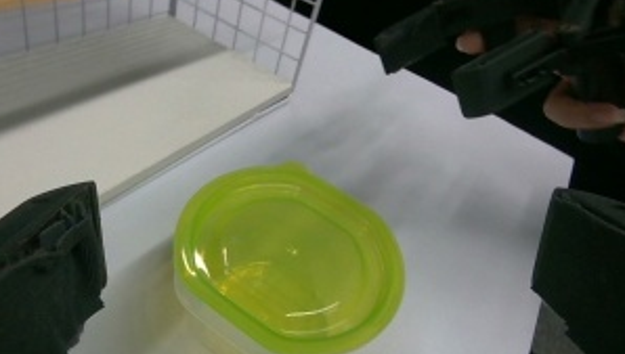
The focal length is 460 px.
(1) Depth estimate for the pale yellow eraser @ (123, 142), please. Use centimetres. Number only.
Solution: No pale yellow eraser visible
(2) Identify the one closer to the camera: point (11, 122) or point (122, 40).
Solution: point (11, 122)
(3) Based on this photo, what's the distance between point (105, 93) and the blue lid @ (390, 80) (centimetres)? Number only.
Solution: No blue lid in this image
